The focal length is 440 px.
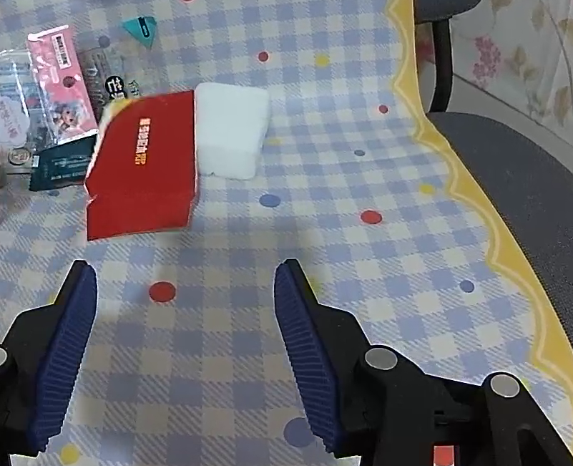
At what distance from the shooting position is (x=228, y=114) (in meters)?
0.345

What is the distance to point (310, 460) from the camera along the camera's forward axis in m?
0.185

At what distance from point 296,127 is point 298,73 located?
0.053 m

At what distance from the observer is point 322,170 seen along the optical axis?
345 mm

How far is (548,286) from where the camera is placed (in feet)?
0.829

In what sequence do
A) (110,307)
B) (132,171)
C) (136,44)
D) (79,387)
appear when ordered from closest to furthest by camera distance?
1. (79,387)
2. (110,307)
3. (132,171)
4. (136,44)

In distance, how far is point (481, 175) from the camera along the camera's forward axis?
0.336 metres

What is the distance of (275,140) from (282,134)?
0.039 ft

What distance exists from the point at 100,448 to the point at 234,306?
106mm

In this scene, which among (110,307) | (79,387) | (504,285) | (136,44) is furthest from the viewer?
(136,44)

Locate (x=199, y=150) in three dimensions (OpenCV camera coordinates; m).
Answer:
(-0.064, -0.060, 0.317)

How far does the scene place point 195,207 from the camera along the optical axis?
300mm

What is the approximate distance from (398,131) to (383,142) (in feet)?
0.085

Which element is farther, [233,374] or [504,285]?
[504,285]

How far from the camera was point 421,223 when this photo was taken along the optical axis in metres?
0.299

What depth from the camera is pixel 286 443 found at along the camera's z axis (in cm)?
19.0

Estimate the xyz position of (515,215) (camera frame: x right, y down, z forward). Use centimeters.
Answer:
(17.3, -0.6, 30.0)

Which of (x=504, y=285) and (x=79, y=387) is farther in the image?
(x=504, y=285)

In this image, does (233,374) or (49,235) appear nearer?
(233,374)

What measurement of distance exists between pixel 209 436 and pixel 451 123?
0.342 m

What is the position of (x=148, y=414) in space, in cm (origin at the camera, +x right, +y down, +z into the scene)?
(-6.0, 8.8, 19.0)

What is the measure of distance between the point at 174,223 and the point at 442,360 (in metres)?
0.179

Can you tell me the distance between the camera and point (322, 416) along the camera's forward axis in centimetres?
8.2
